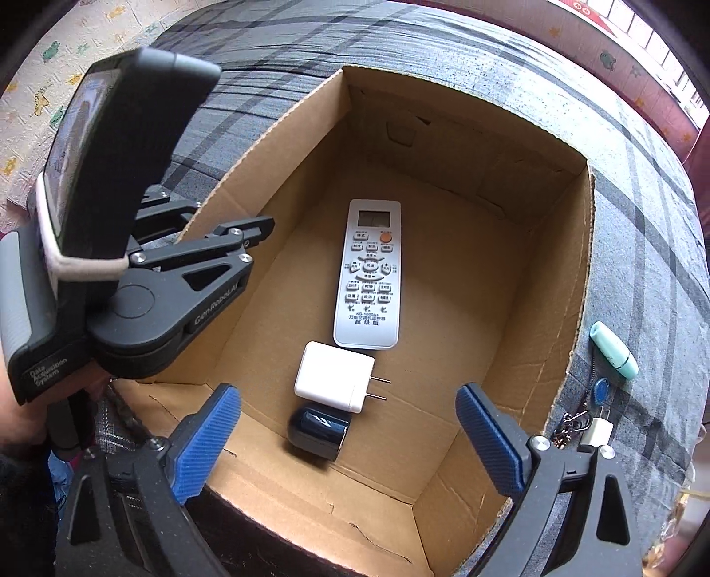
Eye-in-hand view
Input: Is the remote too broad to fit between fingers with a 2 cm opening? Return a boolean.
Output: true
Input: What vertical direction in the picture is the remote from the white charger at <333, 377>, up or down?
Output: up
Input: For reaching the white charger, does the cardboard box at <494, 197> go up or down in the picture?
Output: down
